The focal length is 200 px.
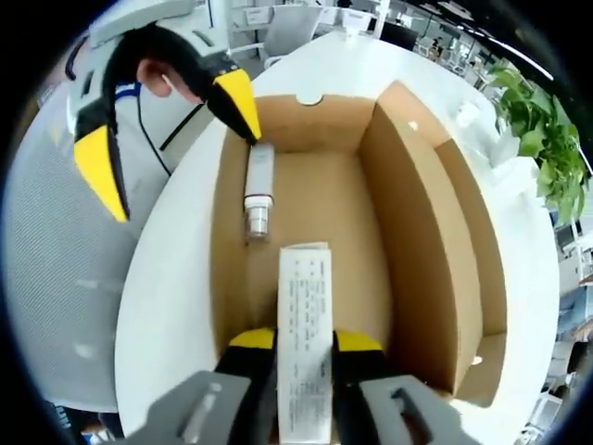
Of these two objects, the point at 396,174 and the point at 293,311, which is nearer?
the point at 293,311

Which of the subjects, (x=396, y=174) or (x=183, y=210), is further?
(x=183, y=210)

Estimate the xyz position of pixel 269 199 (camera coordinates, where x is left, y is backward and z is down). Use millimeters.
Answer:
(35, -187, -38)

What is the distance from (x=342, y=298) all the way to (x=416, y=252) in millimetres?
83

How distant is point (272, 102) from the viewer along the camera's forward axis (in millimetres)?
164

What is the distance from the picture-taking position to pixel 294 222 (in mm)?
207

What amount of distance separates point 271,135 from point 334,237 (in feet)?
0.462

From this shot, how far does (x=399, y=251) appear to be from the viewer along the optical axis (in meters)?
0.174

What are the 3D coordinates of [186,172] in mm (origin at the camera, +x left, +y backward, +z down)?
(166, -227, -92)

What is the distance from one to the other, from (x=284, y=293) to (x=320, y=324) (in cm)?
2.4

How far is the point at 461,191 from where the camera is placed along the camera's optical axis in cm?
20.7

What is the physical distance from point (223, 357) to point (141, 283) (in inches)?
7.73

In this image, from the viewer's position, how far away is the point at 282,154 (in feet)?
0.784

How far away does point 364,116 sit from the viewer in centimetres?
18.7

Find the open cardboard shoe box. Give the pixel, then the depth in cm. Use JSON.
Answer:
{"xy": [422, 232], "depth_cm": 13.8}

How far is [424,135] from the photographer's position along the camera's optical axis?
0.219m

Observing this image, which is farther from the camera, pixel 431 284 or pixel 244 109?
pixel 431 284

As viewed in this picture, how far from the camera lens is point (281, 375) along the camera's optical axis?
7.9 cm
